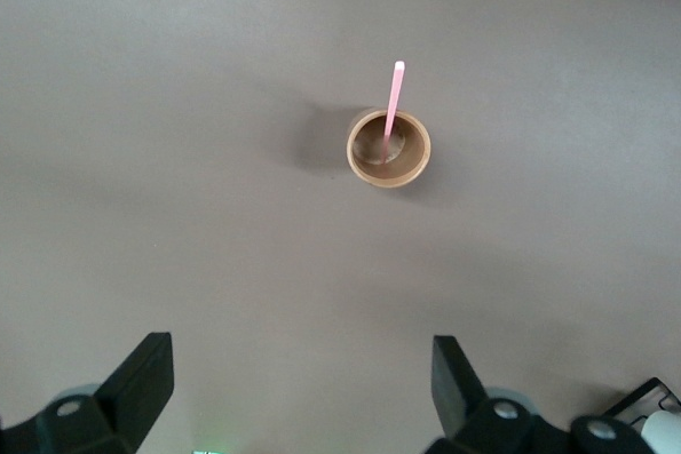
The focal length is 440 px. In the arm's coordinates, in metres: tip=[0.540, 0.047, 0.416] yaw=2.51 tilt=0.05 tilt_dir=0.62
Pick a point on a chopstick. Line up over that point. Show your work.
Chopstick: at (393, 103)
Spot straight below the gripper: (329, 178)
Gap right in the picture ≈ 0.062 m
Gap up in the picture ≈ 0.093 m
Picture right, in the arm's axes = (cos(yaw), sin(yaw)) = (cos(2.51), sin(2.51)) = (-0.807, 0.590)
Picture up, in the arm's axes = (-sin(yaw), cos(yaw)) = (-0.590, -0.807)
Move = gap right × picture right + gap up × picture up = 0.062 × (-0.807, 0.590) + 0.093 × (-0.590, -0.807) = (-0.105, -0.038) m
Target = tip + move = (0.540, 0.047) + (-0.105, -0.038) = (0.435, 0.009) m
Length of the move = √((-0.105)² + (-0.038)²) = 0.112 m
Lined up to begin with (within 0.02 m)? 0.112 ≥ 0.02, so no
